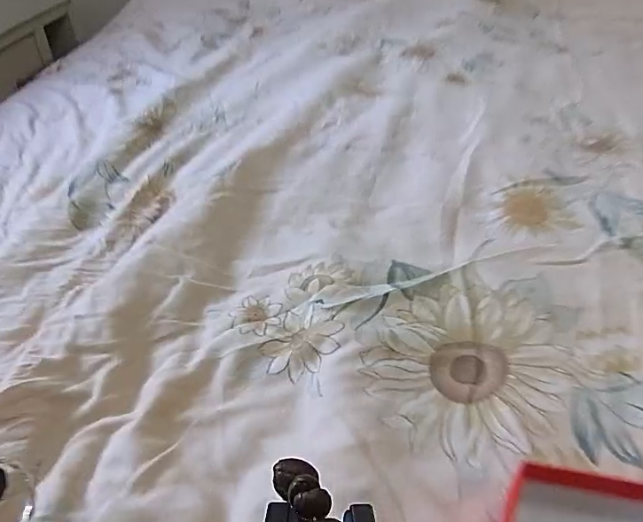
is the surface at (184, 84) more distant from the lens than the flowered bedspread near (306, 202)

yes

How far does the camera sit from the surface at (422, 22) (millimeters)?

about 943 mm

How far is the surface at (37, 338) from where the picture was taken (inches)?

about 14.8 in

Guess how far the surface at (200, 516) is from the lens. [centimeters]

about 27.6 cm

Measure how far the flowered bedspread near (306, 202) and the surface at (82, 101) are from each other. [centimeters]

about 62.9 cm

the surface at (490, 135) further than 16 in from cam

yes

